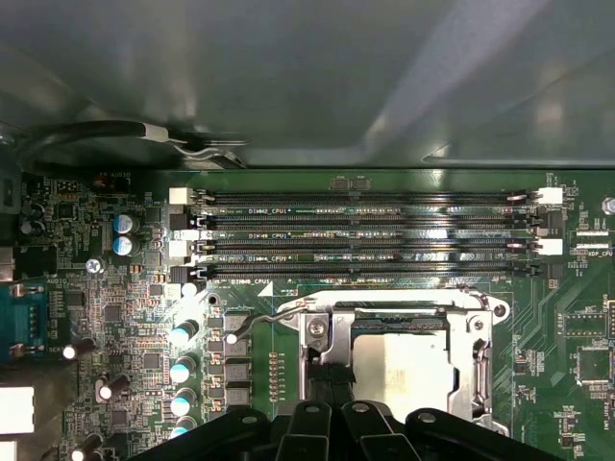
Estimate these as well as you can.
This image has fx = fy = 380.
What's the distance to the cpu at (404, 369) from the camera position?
16.1 cm
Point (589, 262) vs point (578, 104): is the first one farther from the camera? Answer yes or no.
yes
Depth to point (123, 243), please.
15.6 cm
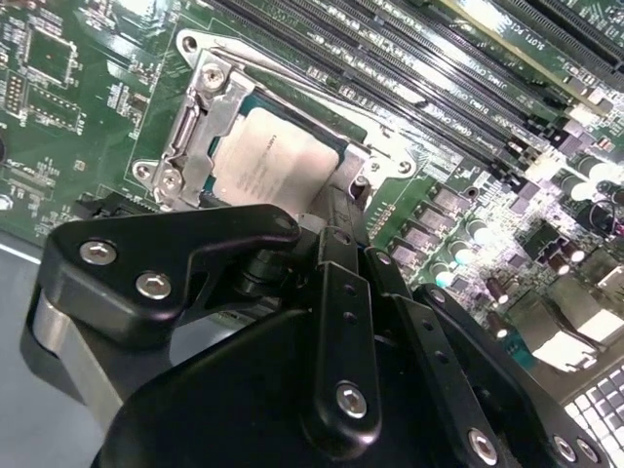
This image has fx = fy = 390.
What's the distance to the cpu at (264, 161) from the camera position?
15.3 cm
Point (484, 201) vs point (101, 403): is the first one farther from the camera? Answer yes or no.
yes
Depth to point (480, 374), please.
10.2 cm
